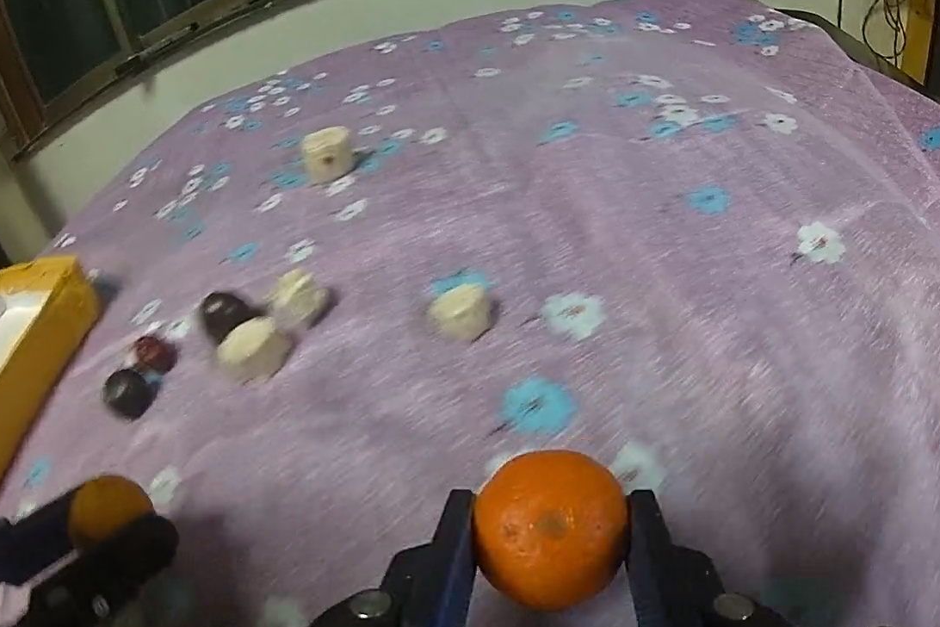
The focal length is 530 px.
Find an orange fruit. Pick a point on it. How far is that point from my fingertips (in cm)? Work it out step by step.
Where the fingertips would meet: pixel (551, 520), depth ≈ 12.9 cm
Orange fruit: pixel (551, 519), depth ≈ 10.0 cm
Ahead = object depth - fingertip depth = 10.0 - 12.9 = -2.9 cm
Right of the fingertips ≈ 0.0 cm
Down from the fingertips ≈ -0.9 cm
Distance = sqrt(ahead^2 + right^2 + down^2) = sqrt((-2.9)^2 + 0.0^2 + (-0.9)^2) = 3.0 cm
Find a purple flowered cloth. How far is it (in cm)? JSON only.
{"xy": [881, 371], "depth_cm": 14.6}
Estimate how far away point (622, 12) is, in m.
0.469
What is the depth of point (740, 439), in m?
0.142
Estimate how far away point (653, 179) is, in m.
0.228
